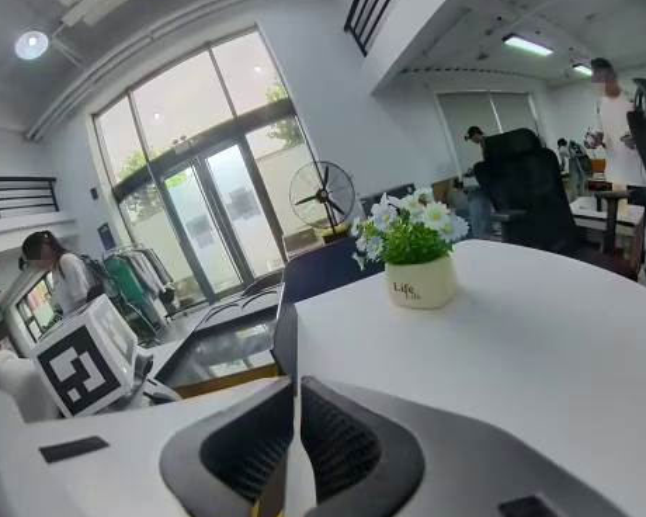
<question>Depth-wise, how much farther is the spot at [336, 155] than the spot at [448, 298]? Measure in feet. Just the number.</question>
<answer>9.0</answer>
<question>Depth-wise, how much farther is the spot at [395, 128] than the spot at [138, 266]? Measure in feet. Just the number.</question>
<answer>2.4</answer>
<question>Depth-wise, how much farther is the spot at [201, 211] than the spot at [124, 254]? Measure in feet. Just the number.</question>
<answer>3.0</answer>
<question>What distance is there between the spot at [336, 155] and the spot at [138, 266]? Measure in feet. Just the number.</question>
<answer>10.9</answer>
